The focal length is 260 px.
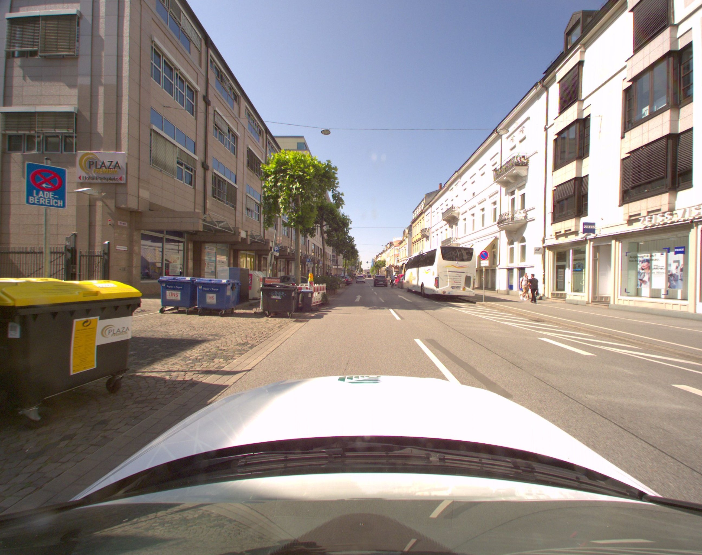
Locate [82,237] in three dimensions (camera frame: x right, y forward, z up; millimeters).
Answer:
(-12456, 11954, 1720)

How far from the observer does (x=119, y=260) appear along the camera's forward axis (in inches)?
489

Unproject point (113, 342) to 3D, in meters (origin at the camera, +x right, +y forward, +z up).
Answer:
(-3.11, 3.37, -0.84)

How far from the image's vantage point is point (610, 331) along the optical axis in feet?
25.2

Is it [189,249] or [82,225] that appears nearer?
[82,225]

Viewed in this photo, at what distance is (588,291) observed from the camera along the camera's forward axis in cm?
1414

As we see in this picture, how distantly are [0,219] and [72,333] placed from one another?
1664 centimetres

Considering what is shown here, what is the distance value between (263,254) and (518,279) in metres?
23.7

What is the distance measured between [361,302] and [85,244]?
13.4m

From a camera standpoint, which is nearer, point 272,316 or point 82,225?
point 272,316

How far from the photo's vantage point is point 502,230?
23.2 metres

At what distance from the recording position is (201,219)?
1304 centimetres

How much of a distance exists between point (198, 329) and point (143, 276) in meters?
10.3

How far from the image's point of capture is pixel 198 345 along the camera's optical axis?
225 inches

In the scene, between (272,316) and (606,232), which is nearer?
(272,316)

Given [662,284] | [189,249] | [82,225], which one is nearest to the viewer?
[662,284]

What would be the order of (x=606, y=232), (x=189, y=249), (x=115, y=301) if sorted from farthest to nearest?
(x=189, y=249) → (x=606, y=232) → (x=115, y=301)

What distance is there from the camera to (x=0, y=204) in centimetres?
1222

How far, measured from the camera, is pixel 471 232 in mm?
30163

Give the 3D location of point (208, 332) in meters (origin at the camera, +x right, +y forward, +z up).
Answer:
(-3.89, 6.94, -1.47)

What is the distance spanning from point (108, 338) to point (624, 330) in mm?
12066

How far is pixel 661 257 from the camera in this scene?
11.3 meters

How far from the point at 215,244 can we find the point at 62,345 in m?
19.4
